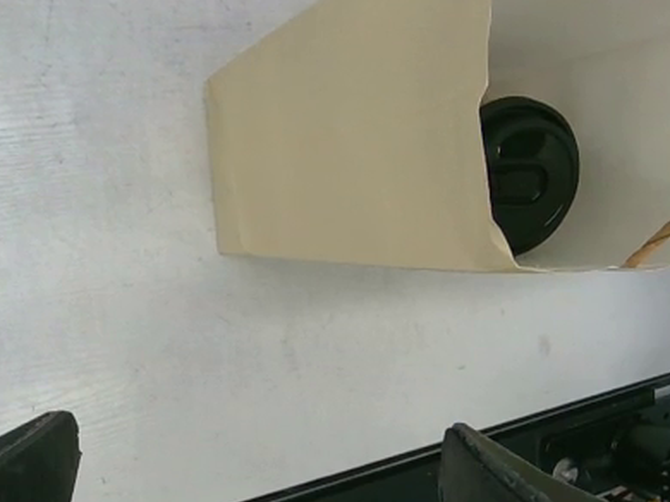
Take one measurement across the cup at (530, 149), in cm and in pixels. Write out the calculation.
Actual size ≈ 8.1 cm
Opposite edges: (524, 97), (543, 241)
Apparent size = √((543 − 524)² + (241 − 97)²) = 145 px
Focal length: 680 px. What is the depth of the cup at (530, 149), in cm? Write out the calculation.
Distance from the camera = focal length × actual size / apparent size = 680 × 8.1 / 145 = 38.0 cm
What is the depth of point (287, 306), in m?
0.47
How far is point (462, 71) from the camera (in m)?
0.20
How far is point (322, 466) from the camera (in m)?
0.50
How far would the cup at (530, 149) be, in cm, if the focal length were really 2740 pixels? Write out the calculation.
Distance from the camera = focal length × actual size / apparent size = 2740 × 8.1 / 145 = 153.1 cm
